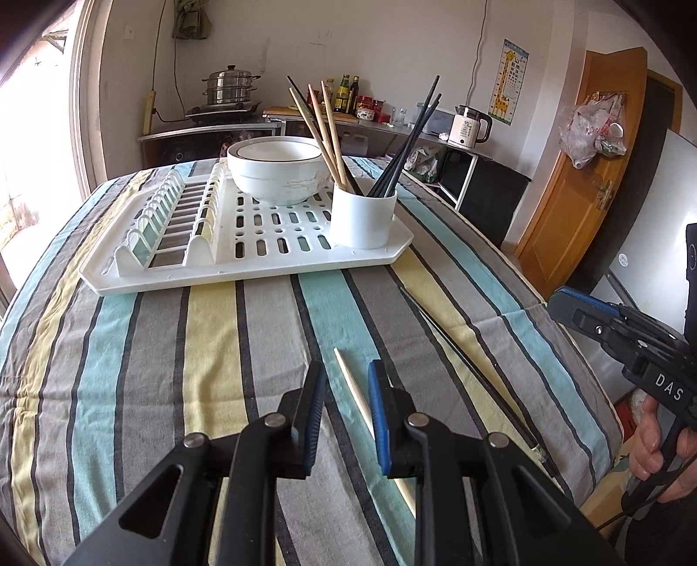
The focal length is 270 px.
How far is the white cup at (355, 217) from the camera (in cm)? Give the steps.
Actual span ≈ 6.4 cm
Opposite edges: (331, 213), (391, 223)
Span in the image = √((391 - 331)² + (223 - 213)²) = 61 px
Depth = focal length · actual span / span in the image = 270 · 6.4 / 61 = 28.3 cm
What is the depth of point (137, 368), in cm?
15.2
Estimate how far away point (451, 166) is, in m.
1.485
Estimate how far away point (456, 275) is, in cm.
30.1
